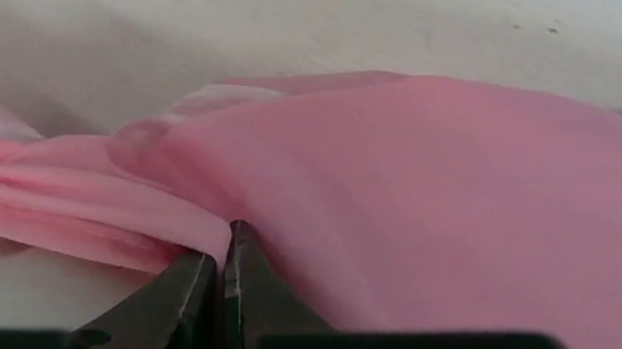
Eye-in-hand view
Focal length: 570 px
- Side offset from my fingertips to the point at (439, 207) in m? A rough figure will do.
- 0.07 m right
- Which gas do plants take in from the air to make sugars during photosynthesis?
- Plants take in carbon dioxide.
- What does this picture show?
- Dark gripper fingers are pinching a piece of pink fabric above a pale surface.
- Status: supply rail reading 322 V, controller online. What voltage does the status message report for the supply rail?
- 322 V
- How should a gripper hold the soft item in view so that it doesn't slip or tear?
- Pinch a gathered fold firmly and lift slowly, without yanking on the thin fabric.
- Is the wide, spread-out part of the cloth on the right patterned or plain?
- It is plain, with a smooth look and no printed pattern.
